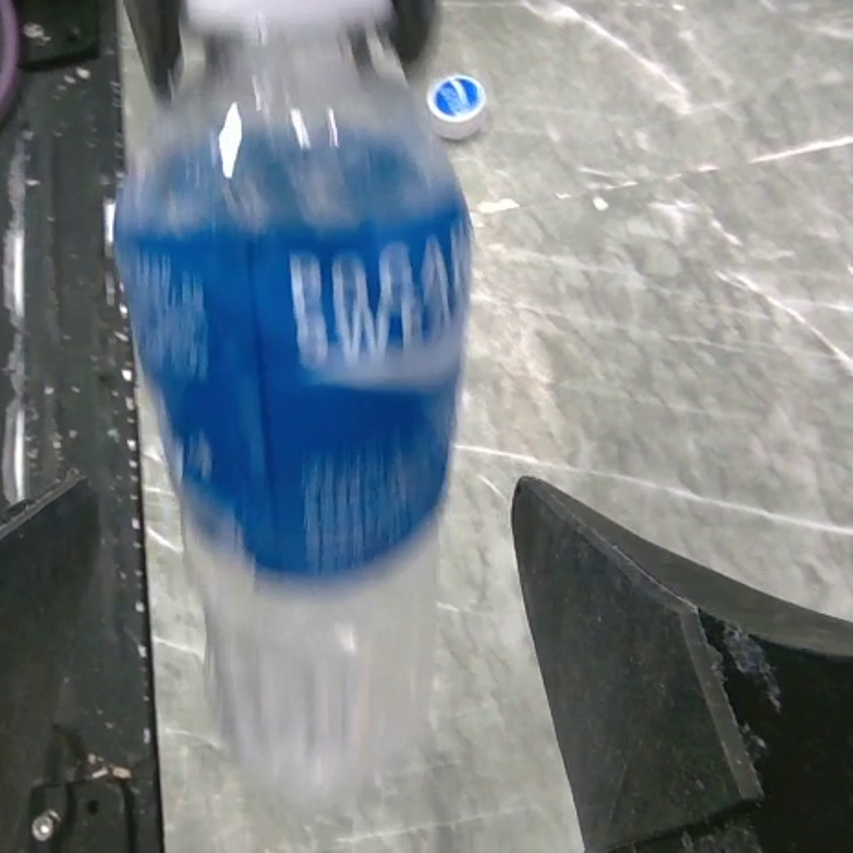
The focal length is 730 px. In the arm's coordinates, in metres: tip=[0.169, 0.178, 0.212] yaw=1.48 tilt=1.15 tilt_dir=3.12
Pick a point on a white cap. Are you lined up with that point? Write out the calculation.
White cap: at (223, 4)
Going straight down, the gripper lands at: (302, 497)
Error right in the picture ≈ 0.001 m
Error up in the picture ≈ 0.059 m
Picture right, in the arm's axes = (cos(yaw), sin(yaw)) = (cos(1.48), sin(1.48)) = (0.091, 0.996)
Picture up, in the arm's axes = (-sin(yaw), cos(yaw)) = (-0.996, 0.091)
Move = error right × picture right + error up × picture up = 0.001 × (0.091, 0.996) + 0.059 × (-0.996, 0.091) = (-0.059, 0.006) m
New position = tip + move = (0.169, 0.178) + (-0.059, 0.006) = (0.110, 0.184) m
Distance to move = √((-0.059)² + 0.006²) = 0.059 m
Lined up (within 0.02 m)? 0.059 ≥ 0.02, so no
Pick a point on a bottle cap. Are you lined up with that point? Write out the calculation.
Bottle cap: at (455, 98)
Going straight down, the gripper lands at: (302, 497)
Error right in the picture ≈ 0.043 m
Error up in the picture ≈ 0.240 m
Picture right, in the arm's axes = (cos(yaw), sin(yaw)) = (cos(1.48), sin(1.48)) = (0.091, 0.996)
Picture up, in the arm's axes = (-sin(yaw), cos(yaw)) = (-0.996, 0.091)
Move = error right × picture right + error up × picture up = 0.043 × (0.091, 0.996) + 0.240 × (-0.996, 0.091) = (-0.235, 0.065) m
New position = tip + move = (0.169, 0.178) + (-0.235, 0.065) = (-0.066, 0.243) m
Distance to move = √((-0.235)² + 0.065²) = 0.244 m
Lined up (within 0.02 m)? 0.244 ≥ 0.02, so no
